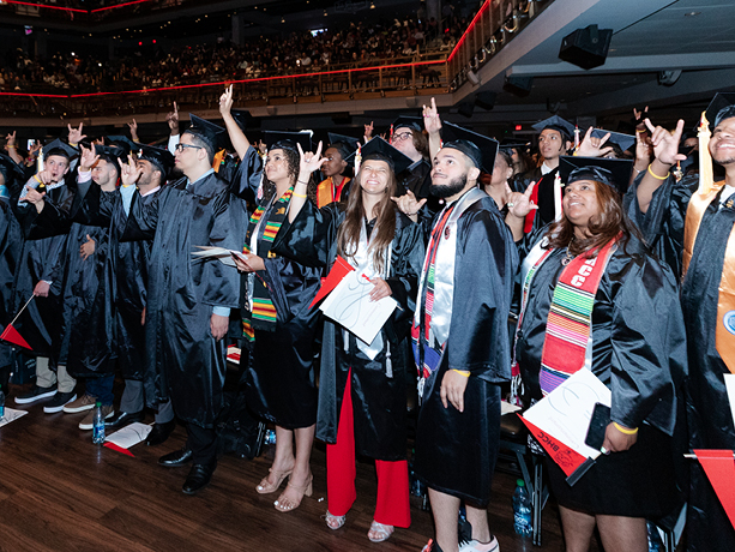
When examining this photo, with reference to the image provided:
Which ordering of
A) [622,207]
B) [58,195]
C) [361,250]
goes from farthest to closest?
[58,195], [361,250], [622,207]

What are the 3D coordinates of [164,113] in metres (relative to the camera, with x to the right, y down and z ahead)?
(-6.75, -5.39, 17.18)

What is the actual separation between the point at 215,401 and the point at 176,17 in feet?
80.8

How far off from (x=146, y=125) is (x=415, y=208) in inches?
725

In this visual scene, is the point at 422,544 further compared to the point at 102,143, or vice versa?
the point at 102,143

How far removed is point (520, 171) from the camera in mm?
5150

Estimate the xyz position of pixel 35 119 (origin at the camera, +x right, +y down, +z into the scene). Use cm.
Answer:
(-1205, -567, 1837)

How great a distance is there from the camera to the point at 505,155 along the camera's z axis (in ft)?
13.4

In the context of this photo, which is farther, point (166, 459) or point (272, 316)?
point (166, 459)

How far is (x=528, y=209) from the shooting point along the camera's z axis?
2.69 meters

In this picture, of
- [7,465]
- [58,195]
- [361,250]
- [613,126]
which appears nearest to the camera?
[361,250]

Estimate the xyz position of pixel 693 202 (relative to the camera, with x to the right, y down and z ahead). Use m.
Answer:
(1.31, -0.30, 2.28)

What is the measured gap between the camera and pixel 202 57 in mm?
22061

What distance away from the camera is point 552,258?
7.21 feet

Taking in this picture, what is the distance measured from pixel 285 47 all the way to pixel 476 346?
21194 mm

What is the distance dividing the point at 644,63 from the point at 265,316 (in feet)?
28.6

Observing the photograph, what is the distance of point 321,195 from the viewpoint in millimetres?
3230

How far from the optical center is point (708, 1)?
5.88m

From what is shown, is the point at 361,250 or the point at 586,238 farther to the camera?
the point at 361,250

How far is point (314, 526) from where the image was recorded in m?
2.80

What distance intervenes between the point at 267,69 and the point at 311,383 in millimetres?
17124

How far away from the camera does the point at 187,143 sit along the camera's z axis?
3.20 m

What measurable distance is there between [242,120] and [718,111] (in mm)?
2613
